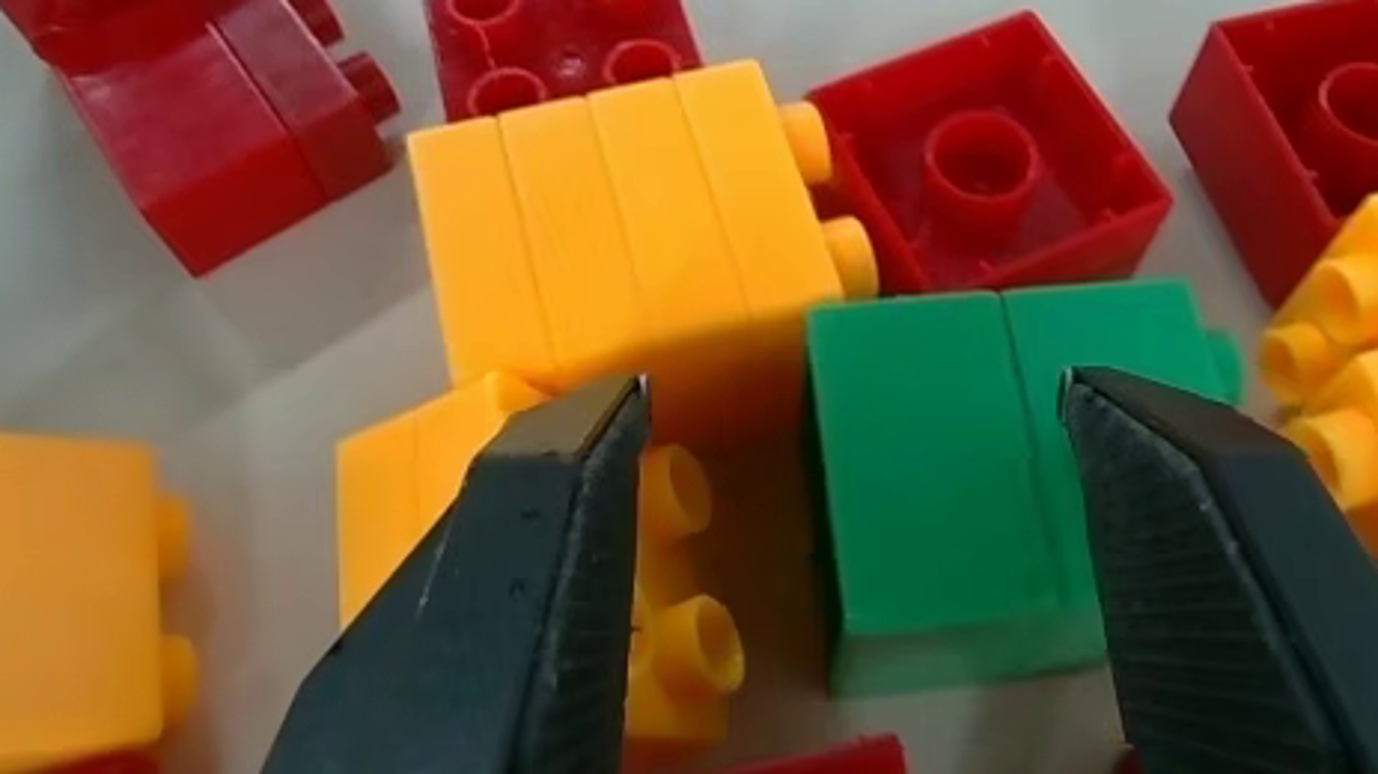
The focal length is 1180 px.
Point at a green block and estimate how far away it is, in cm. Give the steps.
Location: (998, 480)
Opposite edges: (1016, 293), (1049, 673)
Size in the image = √((1049 − 1016)² + (673 − 293)²) = 381 px
Actual size ≈ 3.6 cm
Depth = focal length × actual size / size in the image = 1180 × 3.6 / 381 = 11.1 cm
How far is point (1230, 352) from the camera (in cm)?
11.5
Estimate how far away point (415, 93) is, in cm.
15.2
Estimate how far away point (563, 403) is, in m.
0.088
